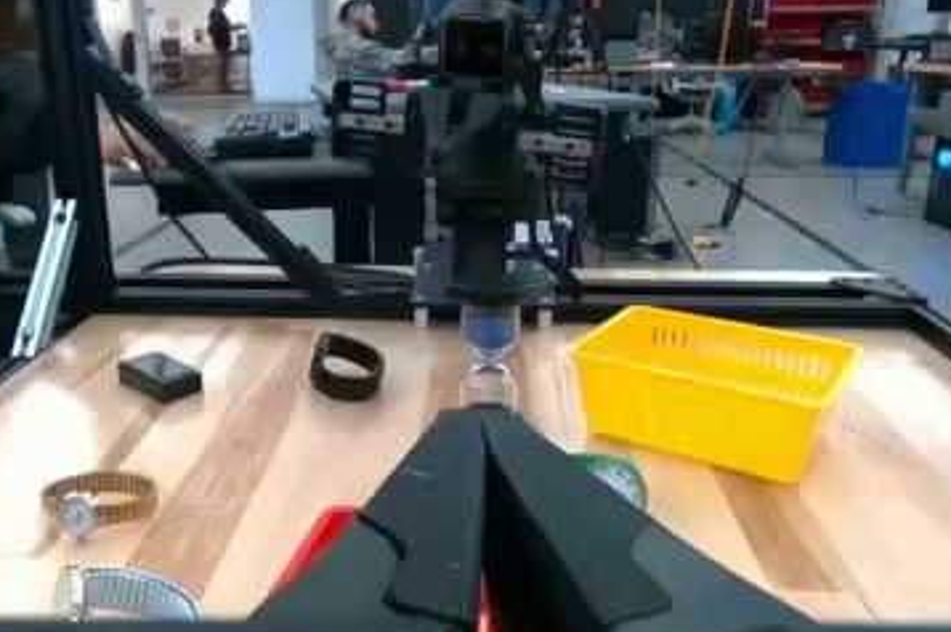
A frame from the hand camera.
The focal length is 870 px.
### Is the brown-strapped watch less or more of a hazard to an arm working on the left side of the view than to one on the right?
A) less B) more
B) more

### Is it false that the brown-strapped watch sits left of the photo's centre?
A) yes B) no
B) no

